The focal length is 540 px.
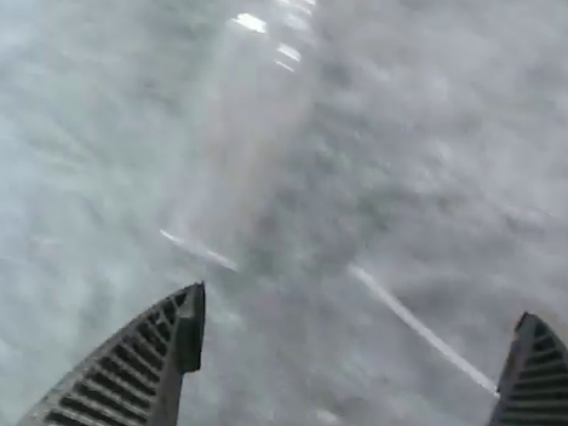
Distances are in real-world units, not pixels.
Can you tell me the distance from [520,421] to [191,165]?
6.86 inches

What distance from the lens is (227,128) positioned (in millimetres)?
238

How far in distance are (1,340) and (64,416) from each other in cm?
18.4

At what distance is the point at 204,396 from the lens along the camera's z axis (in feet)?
0.713

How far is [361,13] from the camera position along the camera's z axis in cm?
23.6

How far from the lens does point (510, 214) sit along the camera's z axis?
209mm

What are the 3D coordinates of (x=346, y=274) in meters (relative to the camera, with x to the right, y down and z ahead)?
(0.025, 0.024, 0.216)

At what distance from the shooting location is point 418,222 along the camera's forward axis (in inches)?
8.45

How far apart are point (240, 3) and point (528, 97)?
129 millimetres

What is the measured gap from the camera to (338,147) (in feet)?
0.743

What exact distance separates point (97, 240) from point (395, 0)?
0.542ft

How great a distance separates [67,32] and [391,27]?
0.154 m

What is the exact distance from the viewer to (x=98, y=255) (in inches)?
9.38

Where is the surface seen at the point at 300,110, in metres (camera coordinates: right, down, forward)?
(0.007, -0.044, 0.233)

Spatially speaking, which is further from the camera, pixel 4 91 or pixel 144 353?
pixel 4 91

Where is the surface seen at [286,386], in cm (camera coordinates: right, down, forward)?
(0.1, 6.8, 21.2)

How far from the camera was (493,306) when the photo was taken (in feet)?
0.668

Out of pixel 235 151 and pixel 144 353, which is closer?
pixel 144 353

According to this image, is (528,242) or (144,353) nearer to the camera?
(144,353)

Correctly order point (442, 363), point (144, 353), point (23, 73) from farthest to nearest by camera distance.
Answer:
point (23, 73) > point (442, 363) > point (144, 353)

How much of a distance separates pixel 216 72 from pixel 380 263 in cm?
11.1

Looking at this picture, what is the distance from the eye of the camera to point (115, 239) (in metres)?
0.238

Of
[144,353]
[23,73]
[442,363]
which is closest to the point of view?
[144,353]
